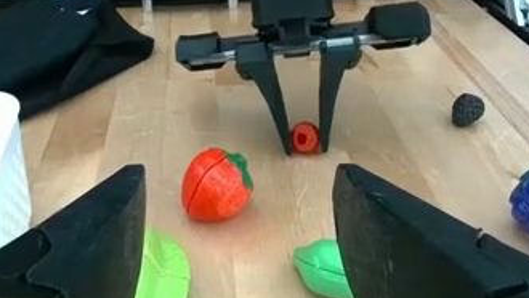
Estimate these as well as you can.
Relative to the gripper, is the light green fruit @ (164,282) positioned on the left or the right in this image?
Left.
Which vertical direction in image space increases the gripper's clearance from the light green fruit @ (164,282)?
Up.
